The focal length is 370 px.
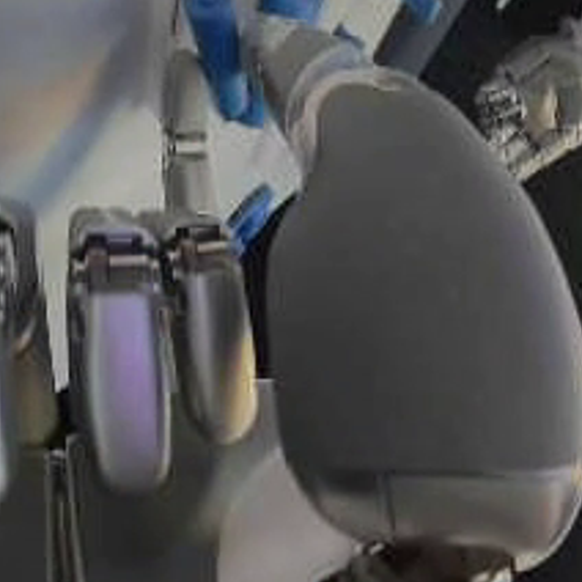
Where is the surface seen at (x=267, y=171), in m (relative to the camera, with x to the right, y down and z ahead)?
(-0.021, -0.088, 0.338)

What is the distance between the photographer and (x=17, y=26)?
0.240 ft

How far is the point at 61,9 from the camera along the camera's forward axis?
8.0cm

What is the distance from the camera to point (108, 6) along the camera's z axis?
0.09m

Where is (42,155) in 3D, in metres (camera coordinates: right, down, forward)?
(-0.093, -0.036, 0.115)

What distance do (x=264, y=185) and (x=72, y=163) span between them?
23.4cm

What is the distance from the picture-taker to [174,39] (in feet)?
0.36

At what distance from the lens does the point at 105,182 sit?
0.16 metres

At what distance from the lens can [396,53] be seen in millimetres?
420

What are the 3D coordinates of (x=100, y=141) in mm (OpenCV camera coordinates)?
(-79, -47, 135)

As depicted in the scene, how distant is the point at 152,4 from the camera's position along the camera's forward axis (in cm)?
10.5

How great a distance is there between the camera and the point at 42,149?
11.3cm

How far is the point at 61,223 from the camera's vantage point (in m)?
0.15
